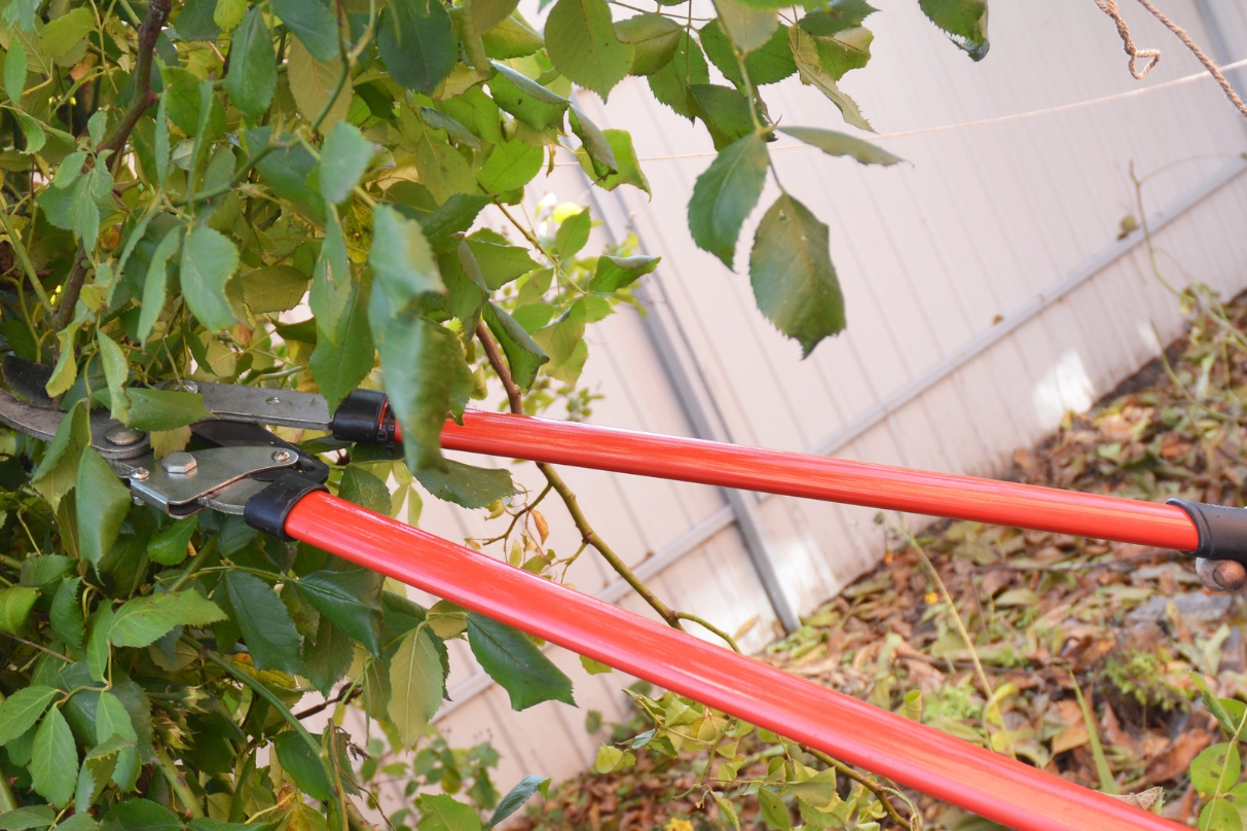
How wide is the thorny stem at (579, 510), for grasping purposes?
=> About 0.8 cm.
